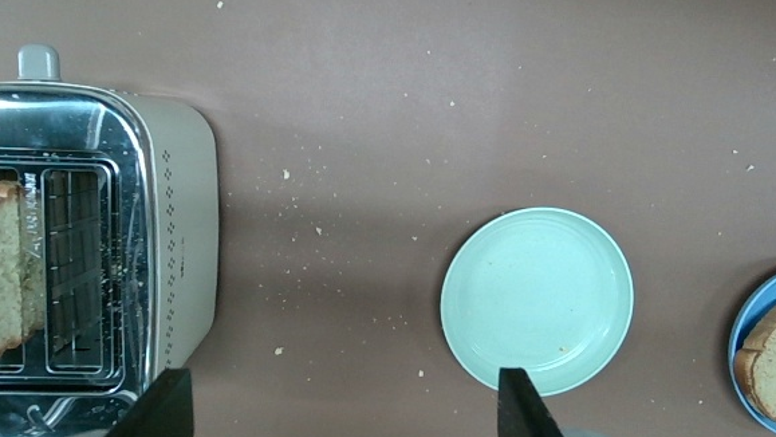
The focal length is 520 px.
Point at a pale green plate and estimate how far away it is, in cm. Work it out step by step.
Location: (536, 299)
Edges: (441, 287), (632, 313)
Size in the image = sqrt((632 - 441)^2 + (313 - 287)^2) = 193 px
Real size ≈ 20.2 cm
Depth = focal length * real size / size in the image = 520 * 20.2 / 193 = 54.4 cm
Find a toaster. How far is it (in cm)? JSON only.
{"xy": [166, 259], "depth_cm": 37.0}
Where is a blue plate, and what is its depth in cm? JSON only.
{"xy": [739, 362], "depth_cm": 53.5}
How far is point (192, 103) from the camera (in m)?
0.52
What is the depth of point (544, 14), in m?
0.52
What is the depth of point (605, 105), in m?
0.53
